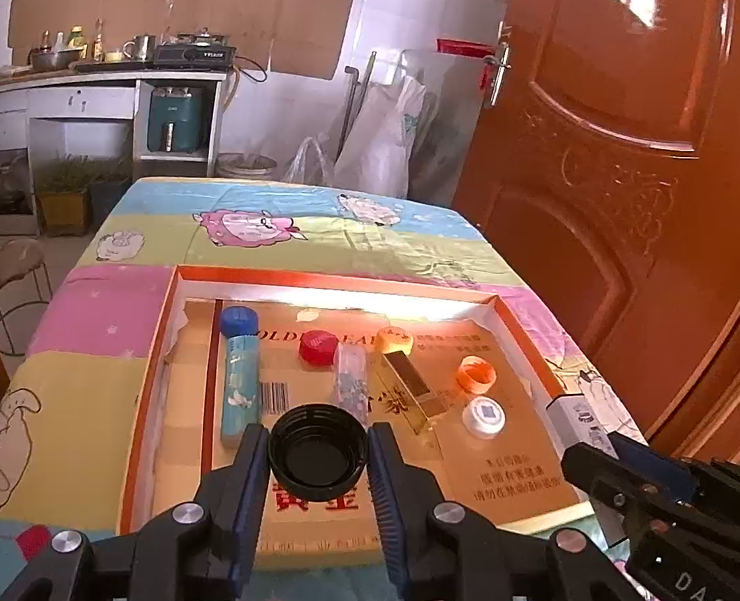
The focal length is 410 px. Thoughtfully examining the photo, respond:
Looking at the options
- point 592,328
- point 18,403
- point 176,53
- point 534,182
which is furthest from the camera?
point 176,53

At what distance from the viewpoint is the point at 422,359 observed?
327mm

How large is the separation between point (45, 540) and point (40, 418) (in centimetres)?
8.3

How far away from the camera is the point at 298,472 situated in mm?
114

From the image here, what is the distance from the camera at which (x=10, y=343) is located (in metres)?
0.90

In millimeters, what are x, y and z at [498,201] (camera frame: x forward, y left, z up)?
(974, -325, 250)

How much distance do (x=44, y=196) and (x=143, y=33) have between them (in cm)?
92.3

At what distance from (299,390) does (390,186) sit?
4.331 ft

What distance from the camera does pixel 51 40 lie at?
4.141ft

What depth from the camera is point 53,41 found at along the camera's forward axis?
1.27 meters

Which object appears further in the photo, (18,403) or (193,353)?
(193,353)

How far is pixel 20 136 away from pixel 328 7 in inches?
60.81

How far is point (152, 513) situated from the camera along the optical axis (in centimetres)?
16.5

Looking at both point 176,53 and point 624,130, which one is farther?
point 176,53

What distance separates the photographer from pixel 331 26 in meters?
1.71

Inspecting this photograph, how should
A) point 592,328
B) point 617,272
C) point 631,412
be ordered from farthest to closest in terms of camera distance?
point 592,328 > point 617,272 > point 631,412

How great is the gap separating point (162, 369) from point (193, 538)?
20.0 cm

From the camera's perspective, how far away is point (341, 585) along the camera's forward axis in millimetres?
167

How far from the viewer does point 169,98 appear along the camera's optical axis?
4.524 feet

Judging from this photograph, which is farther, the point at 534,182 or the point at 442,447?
the point at 534,182

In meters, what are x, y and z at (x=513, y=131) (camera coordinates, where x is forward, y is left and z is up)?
(0.902, -0.360, 0.415)

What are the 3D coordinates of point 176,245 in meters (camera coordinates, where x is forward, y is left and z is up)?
(0.391, 0.200, 0.061)

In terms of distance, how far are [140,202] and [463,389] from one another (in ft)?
1.48
